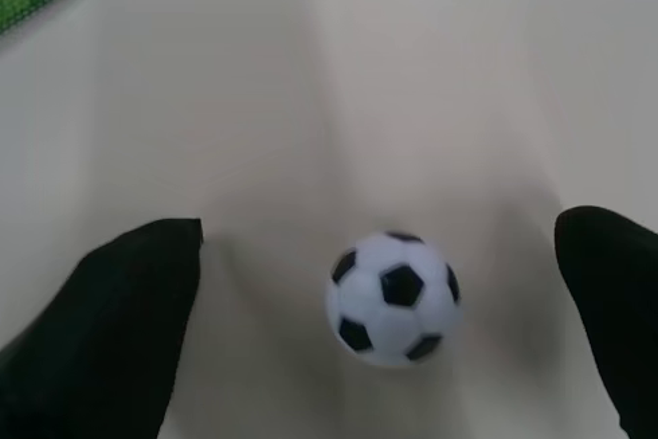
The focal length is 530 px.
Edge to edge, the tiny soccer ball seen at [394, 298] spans 23 mm.
